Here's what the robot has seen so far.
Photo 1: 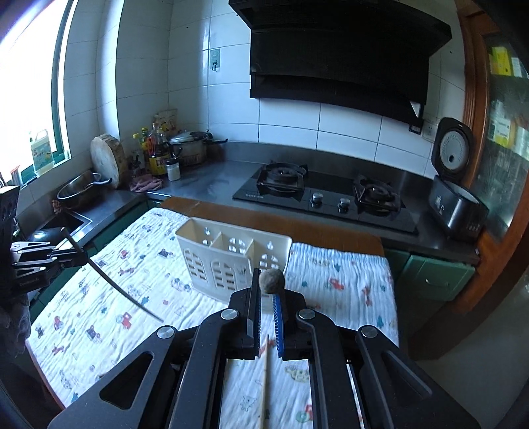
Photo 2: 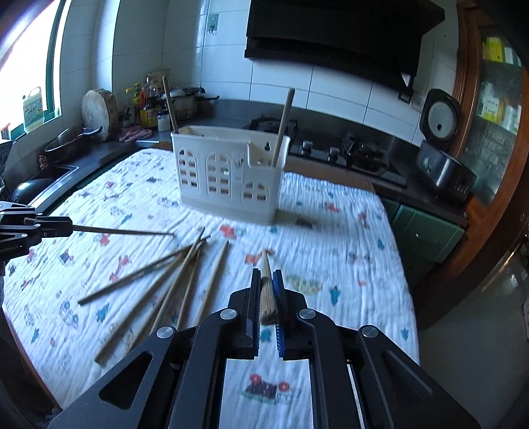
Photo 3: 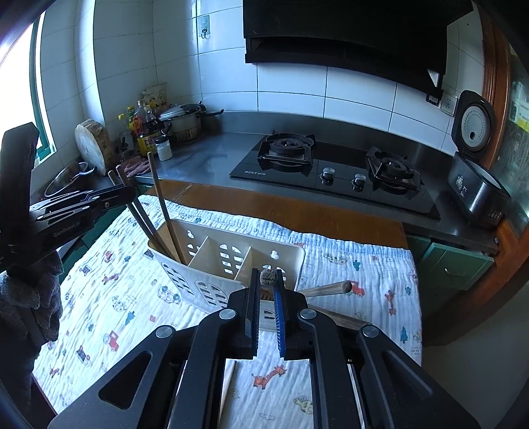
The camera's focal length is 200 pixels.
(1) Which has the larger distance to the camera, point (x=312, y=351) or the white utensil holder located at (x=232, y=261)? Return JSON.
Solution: {"result": "white utensil holder located at (x=232, y=261)"}
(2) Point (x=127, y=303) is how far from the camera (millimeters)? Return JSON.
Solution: {"result_mm": 305}
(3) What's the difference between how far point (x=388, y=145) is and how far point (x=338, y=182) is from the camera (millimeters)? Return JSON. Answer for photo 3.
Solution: {"result_mm": 160}
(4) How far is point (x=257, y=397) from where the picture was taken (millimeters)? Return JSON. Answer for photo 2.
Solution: {"result_mm": 148}
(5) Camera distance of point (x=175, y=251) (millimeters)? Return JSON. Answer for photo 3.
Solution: {"result_mm": 283}
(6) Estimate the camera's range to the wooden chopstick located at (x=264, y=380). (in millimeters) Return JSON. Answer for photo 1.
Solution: {"result_mm": 247}
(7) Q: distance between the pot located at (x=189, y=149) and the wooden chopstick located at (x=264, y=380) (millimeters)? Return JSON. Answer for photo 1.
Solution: {"result_mm": 1082}
